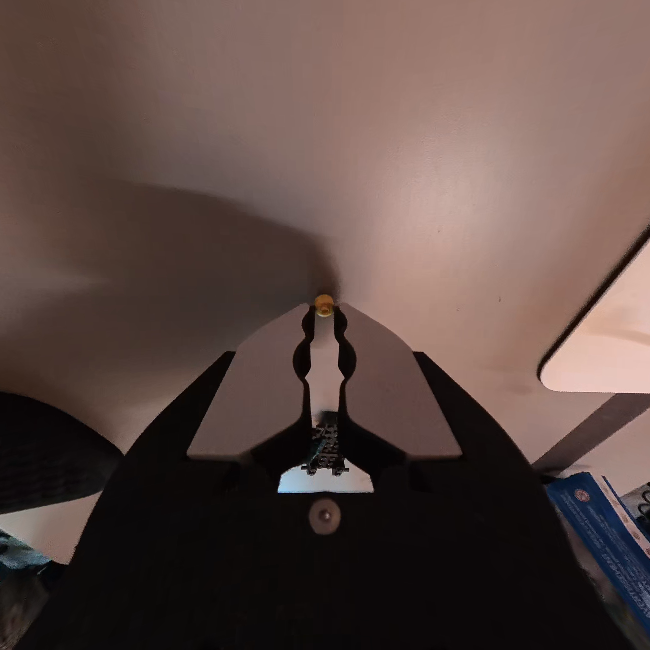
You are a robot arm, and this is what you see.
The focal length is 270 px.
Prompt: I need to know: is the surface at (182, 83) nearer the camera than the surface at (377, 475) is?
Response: no

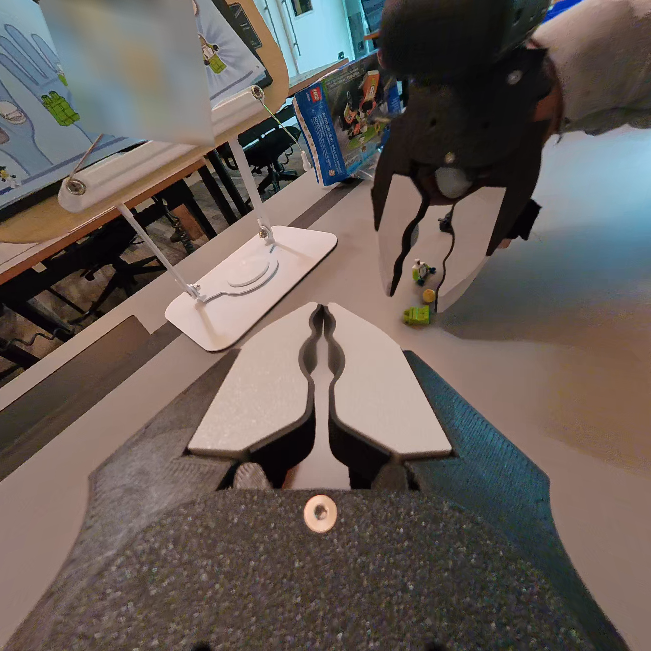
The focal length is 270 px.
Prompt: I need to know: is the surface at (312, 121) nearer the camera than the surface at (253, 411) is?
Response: no

